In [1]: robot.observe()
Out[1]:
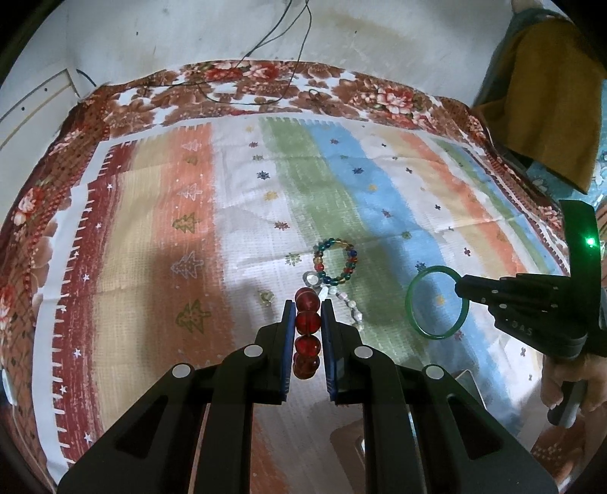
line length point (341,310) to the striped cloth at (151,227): 0.28m
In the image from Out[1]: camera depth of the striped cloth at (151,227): 0.28m
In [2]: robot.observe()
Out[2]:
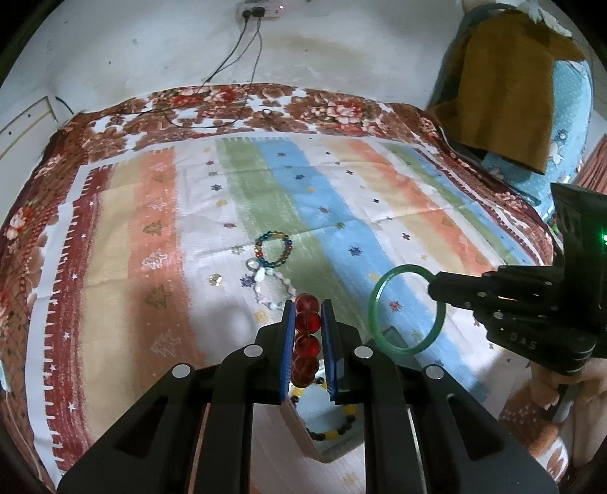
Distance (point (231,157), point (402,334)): 0.53m
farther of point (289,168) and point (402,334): Point (289,168)
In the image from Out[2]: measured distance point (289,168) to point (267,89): 0.58m
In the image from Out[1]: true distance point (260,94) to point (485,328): 0.82m
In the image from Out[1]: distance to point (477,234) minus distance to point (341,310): 0.15m
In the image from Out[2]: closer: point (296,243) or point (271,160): Point (296,243)
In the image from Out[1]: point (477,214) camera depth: 0.47m
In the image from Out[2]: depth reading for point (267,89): 0.81m
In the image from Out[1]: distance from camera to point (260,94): 0.60m
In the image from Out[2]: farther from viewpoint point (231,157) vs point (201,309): Point (231,157)
